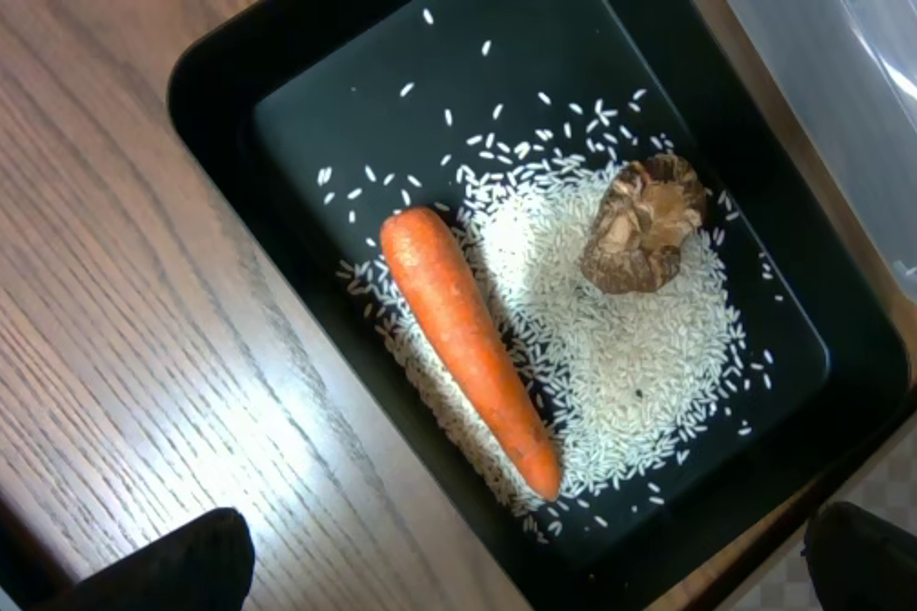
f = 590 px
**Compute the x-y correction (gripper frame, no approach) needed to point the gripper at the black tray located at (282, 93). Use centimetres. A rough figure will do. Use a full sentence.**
The sideways and vertical offset from the gripper's axis to the black tray located at (282, 93) is 10 centimetres to the left and 5 centimetres up.

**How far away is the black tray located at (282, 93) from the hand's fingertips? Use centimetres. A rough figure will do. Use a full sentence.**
The black tray located at (282, 93) lies roughly 23 centimetres from the fingertips.

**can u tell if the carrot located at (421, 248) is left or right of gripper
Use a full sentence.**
Relative to the gripper, the carrot located at (421, 248) is on the left.

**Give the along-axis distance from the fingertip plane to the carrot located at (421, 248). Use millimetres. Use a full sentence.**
The fingertips would draw even with the carrot located at (421, 248) after a forward move of 146 millimetres.

